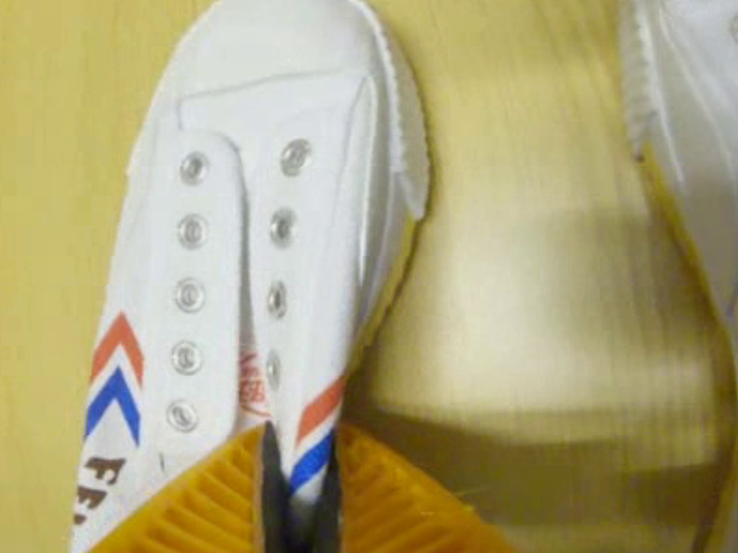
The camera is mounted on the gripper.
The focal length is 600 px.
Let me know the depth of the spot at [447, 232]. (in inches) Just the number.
6.7

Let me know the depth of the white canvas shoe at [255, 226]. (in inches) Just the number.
5.8

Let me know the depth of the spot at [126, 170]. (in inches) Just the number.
8.4

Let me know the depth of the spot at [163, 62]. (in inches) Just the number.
8.3

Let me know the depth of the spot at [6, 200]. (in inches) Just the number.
9.4

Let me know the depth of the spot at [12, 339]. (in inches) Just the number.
9.2

